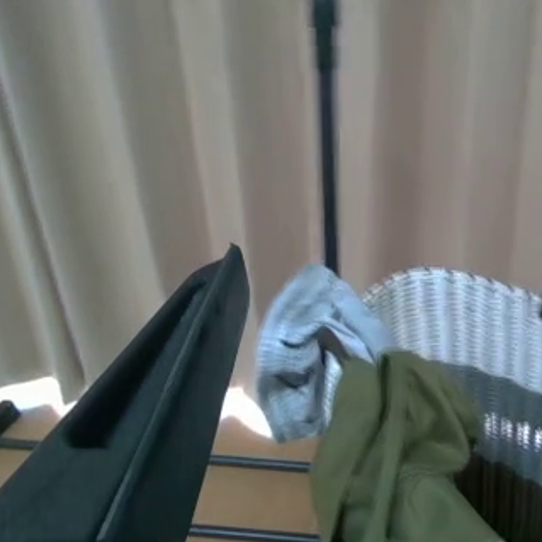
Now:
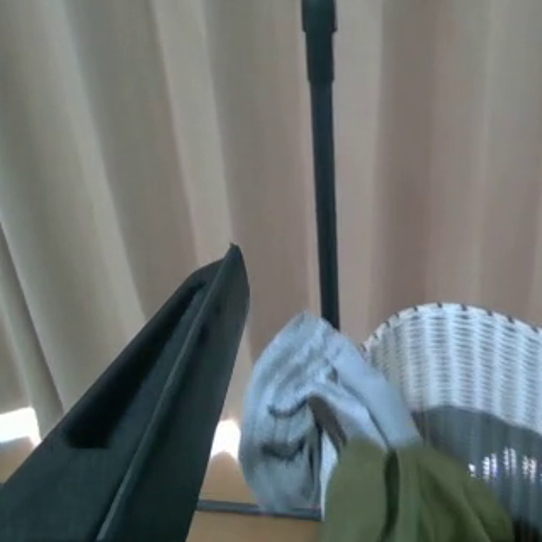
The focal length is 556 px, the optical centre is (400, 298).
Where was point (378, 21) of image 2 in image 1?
[373, 20]
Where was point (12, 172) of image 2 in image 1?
[44, 155]
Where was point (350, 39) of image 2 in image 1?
[349, 37]
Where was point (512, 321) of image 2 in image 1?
[492, 283]
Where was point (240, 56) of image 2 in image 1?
[251, 51]
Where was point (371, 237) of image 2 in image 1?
[367, 215]
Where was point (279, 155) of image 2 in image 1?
[285, 140]
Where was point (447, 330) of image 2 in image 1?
[435, 292]
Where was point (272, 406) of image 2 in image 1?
[285, 340]
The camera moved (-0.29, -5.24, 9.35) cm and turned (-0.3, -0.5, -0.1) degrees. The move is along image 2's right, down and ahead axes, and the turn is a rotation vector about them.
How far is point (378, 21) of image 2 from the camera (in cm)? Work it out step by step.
Same point in image 1: (373, 20)
Lens distortion: small
Corrected for the turn = (373, 20) rotated by (0.3, 0.5, 0.1) degrees = (378, 16)
Shift in y = 16 - 21 = -5 px, too small to triangulate
Depth: about 70.0 cm
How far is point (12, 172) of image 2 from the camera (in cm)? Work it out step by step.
Same point in image 1: (44, 155)
Lens distortion: small
Corrected for the turn = (44, 155) rotated by (0.3, 0.5, 0.1) degrees = (51, 152)
Shift in x = 51 - 12 = 39 px
Pixels from centre = 51 - 400 = -349 px
Depth = (focal length * move right - pixels from centre * move ahead) / shift = (556 * (-0.29) - (-349) * 9.35) / 39 = (-161.24 - (-3263.15)) / 39 = 3101.91 / 39 = 79.5 cm
